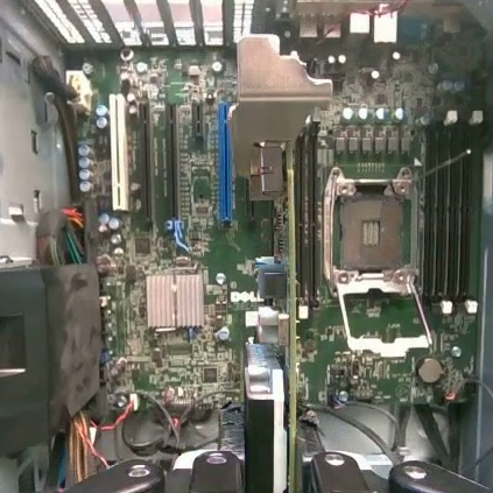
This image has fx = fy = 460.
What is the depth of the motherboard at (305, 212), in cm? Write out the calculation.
Actual size ≈ 31.0 cm
Edges: (86, 216), (478, 210)
Size in pixels = √((478 − 86)² + (216 − 210)²) = 392 px
Distance from the camera = focal length × actual size / size in pixels = 460 × 31.0 / 392 = 36.4 cm
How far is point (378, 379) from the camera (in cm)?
38.1
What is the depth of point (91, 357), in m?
0.329
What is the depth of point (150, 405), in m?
0.376
